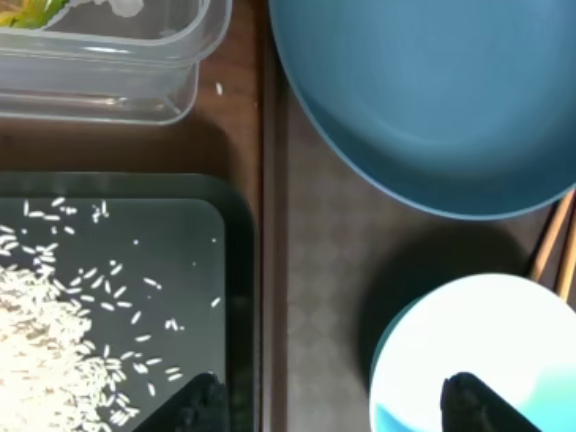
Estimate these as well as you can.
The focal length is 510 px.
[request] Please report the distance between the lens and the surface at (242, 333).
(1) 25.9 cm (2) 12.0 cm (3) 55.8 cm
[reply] (1) 25.9 cm
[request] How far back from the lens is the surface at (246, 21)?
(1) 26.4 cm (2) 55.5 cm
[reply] (1) 26.4 cm
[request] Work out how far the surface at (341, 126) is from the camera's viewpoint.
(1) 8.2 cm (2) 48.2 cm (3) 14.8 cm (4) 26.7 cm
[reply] (4) 26.7 cm
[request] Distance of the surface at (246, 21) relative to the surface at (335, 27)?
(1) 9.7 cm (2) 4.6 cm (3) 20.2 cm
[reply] (2) 4.6 cm
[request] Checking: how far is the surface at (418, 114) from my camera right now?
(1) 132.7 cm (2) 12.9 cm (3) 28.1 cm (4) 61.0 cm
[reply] (3) 28.1 cm
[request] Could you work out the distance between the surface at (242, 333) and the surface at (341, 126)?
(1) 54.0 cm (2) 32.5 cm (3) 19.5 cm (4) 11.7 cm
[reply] (4) 11.7 cm
